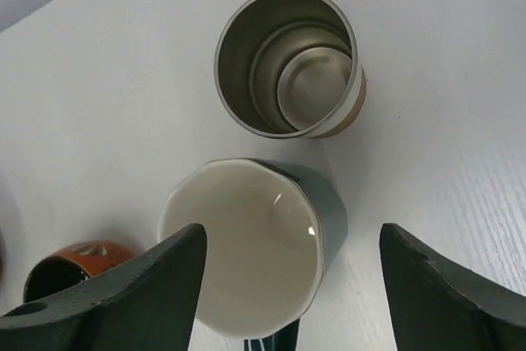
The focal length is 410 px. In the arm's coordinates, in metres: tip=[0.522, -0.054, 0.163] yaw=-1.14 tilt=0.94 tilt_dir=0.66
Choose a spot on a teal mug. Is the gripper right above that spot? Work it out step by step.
Teal mug: at (273, 217)
Going straight down, the gripper lands at: (312, 225)
Gap right in the image ~ -0.054 m
Gap up in the image ~ -0.004 m
Image right, in the arm's axes = (cos(yaw), sin(yaw)) = (cos(-1.14), sin(-1.14)) = (0.418, -0.909)
Image up, in the arm's axes = (-sin(yaw), cos(yaw)) = (0.909, 0.418)
Move = gap right * image right + gap up * image up = -0.054 * (0.418, -0.909) + (-0.004) * (0.909, 0.418) = (-0.026, 0.047) m
New position = tip + move = (0.522, -0.054) + (-0.026, 0.047) = (0.496, -0.007) m
Distance to move = sqrt((-0.026)**2 + 0.047**2) = 0.054 m
Lined up (within 0.02 m)? 0.054 >= 0.02, so no
